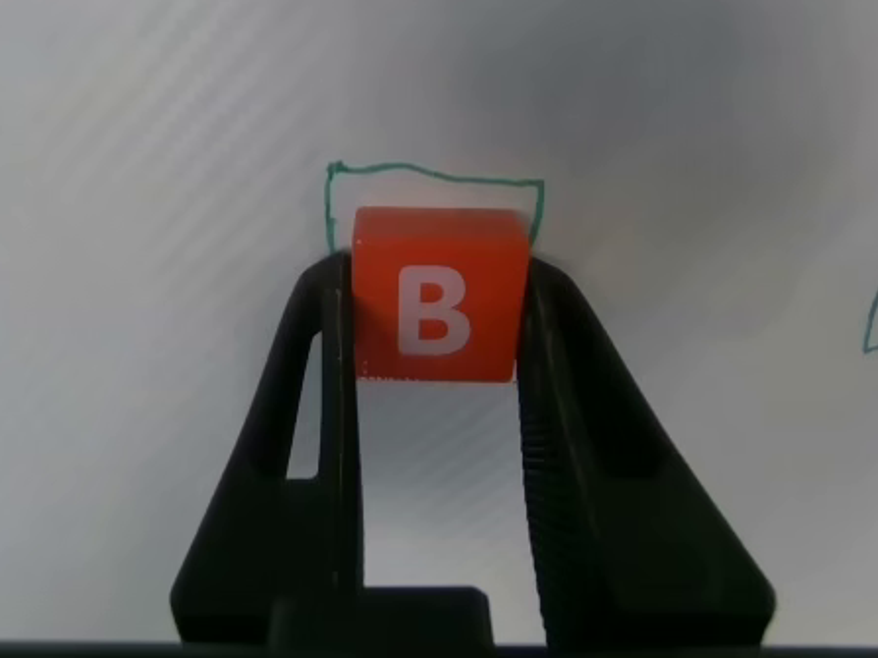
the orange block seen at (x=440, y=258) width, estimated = 2.9 cm
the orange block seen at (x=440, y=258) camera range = 10.8 cm
